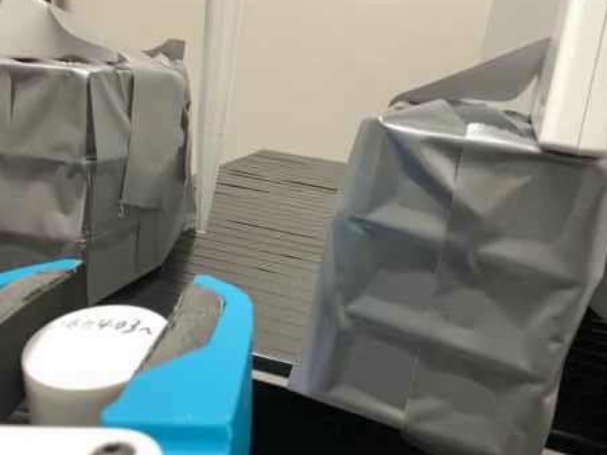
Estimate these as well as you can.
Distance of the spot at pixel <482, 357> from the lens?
Its depth is about 203 mm.
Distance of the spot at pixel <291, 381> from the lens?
Its depth is about 231 mm.
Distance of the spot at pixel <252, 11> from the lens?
Its depth is about 957 mm.
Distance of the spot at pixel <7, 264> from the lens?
Its depth is about 283 mm.
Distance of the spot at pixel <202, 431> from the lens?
Its depth is about 72 mm.
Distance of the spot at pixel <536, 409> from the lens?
Its depth is about 202 mm.
